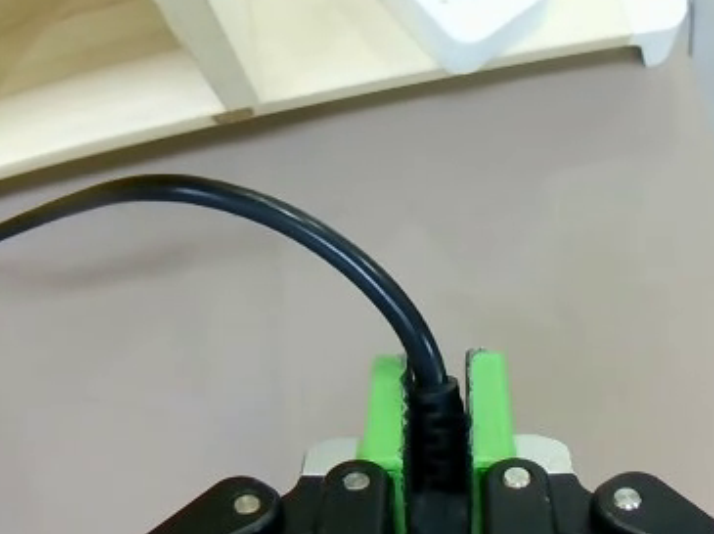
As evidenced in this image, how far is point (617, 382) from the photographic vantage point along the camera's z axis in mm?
389

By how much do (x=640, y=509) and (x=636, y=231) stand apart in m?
0.336

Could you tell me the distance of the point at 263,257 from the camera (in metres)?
0.408

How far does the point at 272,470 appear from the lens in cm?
39.5

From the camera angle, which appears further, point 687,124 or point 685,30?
point 685,30

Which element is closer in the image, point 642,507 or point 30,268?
point 642,507

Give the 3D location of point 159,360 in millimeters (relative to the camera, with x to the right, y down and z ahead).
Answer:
(-116, 56, 404)

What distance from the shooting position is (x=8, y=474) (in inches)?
15.76

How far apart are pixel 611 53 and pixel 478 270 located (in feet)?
0.539

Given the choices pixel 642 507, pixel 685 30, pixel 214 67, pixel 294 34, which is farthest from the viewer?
pixel 685 30

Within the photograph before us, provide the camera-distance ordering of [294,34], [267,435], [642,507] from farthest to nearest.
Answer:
[267,435] > [294,34] > [642,507]

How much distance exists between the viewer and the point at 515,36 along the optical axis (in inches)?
13.70

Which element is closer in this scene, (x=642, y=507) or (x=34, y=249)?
(x=642, y=507)

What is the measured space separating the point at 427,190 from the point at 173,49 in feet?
0.539

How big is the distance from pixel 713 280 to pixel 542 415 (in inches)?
5.27

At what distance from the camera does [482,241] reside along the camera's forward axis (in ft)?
1.320

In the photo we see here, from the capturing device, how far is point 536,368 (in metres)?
0.393

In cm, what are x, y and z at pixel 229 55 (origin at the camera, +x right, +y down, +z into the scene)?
(-5.5, -8.8, 28.6)

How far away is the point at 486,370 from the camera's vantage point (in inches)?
5.18

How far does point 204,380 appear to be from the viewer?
0.402 meters

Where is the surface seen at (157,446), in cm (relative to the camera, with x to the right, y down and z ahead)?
(-11.8, 10.7, 39.9)

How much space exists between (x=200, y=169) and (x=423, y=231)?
0.138 metres

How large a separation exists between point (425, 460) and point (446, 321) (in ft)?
0.872
